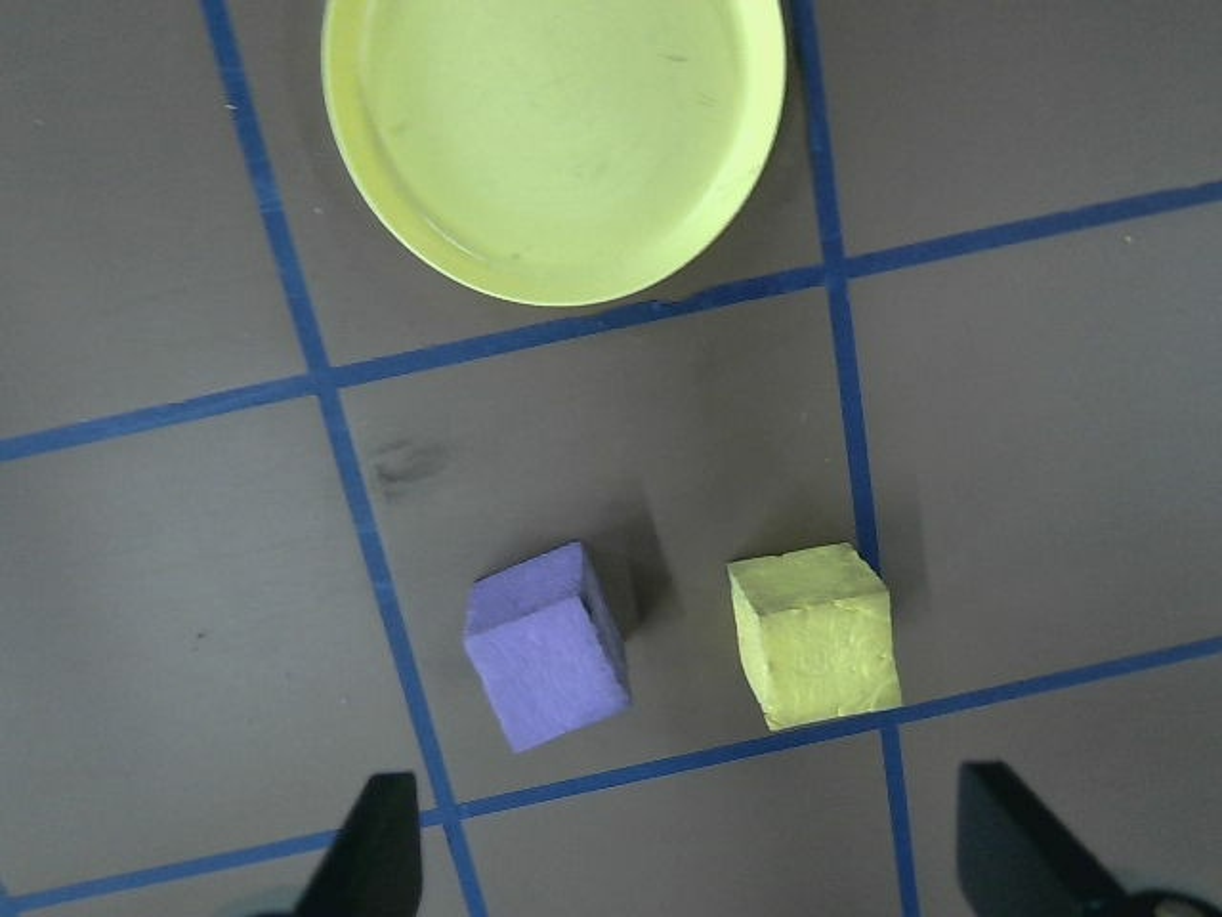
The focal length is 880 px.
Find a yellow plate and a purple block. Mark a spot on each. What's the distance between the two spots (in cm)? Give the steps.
Yellow plate: at (554, 134), depth ≈ 38.7 cm
Purple block: at (550, 646), depth ≈ 39.5 cm
Offset across the image ≈ 22.6 cm
Depth offset = 39.5 − 38.7 = 0.8 cm
Total distance = √(offset across the image² + depth offset²) = √(22.6² + 0.8²) = 22.6 cm
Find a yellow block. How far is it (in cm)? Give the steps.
Position in the image: (816, 637)
Edges: (801, 551), (831, 718)
Size in pixels = √((831 − 801)² + (718 − 551)²) = 170 px
Physical size ≈ 8.3 cm
Depth = focal length × physical size / size in pixels = 880 × 8.3 / 170 = 43.0 cm
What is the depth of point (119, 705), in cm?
45.1
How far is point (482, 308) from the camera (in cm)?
40.8
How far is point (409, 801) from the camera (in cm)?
13.9
